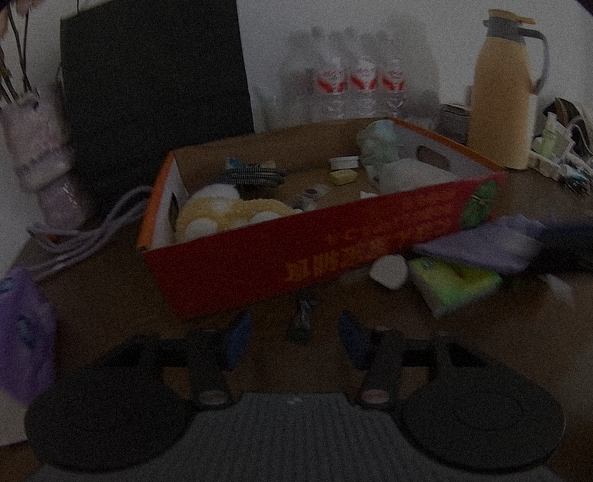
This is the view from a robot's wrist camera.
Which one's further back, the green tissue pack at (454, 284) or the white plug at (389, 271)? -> the white plug
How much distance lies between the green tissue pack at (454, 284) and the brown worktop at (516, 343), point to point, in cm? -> 6.8 centimeters
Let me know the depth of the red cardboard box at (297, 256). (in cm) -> 17.9 centimeters
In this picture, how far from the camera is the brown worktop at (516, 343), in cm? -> 14.0 centimeters
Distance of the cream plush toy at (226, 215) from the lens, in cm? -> 19.8 centimeters
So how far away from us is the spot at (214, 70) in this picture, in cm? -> 27.5 centimeters
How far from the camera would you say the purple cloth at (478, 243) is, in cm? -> 18.8 centimeters
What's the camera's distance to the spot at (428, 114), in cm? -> 44.1 centimeters
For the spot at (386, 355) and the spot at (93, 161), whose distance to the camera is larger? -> the spot at (93, 161)
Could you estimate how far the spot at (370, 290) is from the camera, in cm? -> 19.9 centimeters
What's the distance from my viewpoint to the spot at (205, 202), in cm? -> 21.0 centimeters
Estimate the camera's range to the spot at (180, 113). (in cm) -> 29.5 centimeters
